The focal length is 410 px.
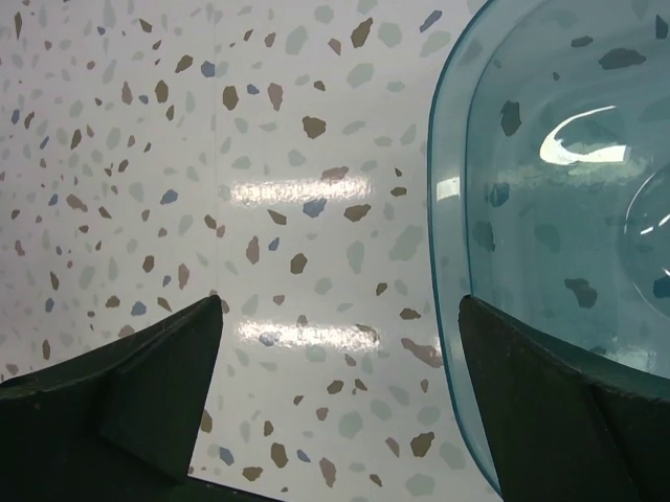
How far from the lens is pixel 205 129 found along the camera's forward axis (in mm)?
325

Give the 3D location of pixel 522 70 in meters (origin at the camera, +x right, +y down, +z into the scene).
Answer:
(0.105, -0.109, 0.238)

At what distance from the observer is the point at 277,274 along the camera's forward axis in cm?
30.4

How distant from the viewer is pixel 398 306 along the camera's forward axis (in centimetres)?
27.0

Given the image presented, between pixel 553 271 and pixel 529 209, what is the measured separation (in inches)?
1.50

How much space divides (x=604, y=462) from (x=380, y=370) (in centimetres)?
21.4

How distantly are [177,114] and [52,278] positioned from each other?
215mm

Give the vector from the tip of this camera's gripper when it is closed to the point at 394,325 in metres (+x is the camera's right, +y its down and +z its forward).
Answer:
(0.035, 0.027, 0.122)

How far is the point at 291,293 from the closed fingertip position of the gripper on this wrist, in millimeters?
155

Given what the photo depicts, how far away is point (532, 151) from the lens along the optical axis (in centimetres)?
23.7

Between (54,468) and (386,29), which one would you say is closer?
(54,468)

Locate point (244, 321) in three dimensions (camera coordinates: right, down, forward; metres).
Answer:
(-0.076, 0.049, 0.316)

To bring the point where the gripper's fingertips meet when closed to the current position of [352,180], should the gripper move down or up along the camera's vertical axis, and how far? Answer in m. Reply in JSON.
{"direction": "up", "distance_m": 0.070}

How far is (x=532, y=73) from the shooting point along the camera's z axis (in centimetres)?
23.6

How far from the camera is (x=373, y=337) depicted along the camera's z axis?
0.910 ft

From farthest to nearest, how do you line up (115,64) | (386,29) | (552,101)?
(115,64) > (386,29) > (552,101)

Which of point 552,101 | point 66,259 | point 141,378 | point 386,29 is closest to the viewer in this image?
point 141,378

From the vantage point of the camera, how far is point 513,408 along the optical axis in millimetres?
102

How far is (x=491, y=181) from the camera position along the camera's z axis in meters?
0.245

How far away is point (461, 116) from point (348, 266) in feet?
0.437

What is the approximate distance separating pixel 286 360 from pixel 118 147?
0.789 ft

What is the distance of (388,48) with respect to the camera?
10.53 inches

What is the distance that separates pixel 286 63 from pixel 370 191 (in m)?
0.115

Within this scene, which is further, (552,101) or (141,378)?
(552,101)

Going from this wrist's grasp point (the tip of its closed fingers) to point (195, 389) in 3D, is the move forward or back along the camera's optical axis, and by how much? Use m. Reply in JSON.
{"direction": "back", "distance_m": 0.028}

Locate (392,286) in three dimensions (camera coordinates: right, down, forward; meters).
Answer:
(0.032, 0.019, 0.271)

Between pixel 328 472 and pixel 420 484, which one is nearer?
pixel 420 484
